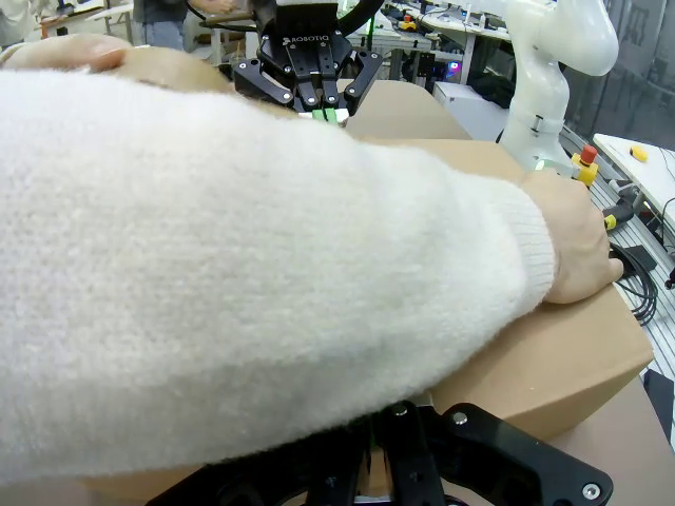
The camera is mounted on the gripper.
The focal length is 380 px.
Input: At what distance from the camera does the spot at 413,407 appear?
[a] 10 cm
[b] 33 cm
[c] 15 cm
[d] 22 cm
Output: [a] 10 cm
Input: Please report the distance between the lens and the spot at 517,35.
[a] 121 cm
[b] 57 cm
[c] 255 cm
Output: [b] 57 cm
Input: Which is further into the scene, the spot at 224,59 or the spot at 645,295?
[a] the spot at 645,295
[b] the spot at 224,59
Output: [b] the spot at 224,59
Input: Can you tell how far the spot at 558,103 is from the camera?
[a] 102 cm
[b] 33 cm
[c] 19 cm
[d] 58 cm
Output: [d] 58 cm
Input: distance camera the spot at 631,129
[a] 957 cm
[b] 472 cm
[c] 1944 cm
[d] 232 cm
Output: [d] 232 cm
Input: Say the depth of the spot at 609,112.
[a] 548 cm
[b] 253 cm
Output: [b] 253 cm
